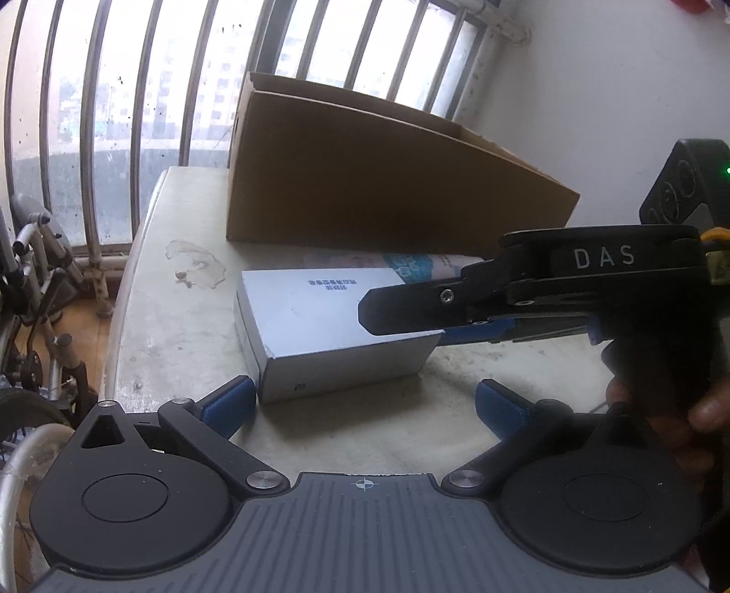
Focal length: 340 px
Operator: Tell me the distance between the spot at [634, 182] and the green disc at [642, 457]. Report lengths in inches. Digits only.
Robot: not in the image
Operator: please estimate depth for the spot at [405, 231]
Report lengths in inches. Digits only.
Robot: 10.4
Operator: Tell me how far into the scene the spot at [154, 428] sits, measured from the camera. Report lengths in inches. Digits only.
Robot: 3.1
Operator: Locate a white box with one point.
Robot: [319, 319]
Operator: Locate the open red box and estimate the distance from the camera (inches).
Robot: not visible
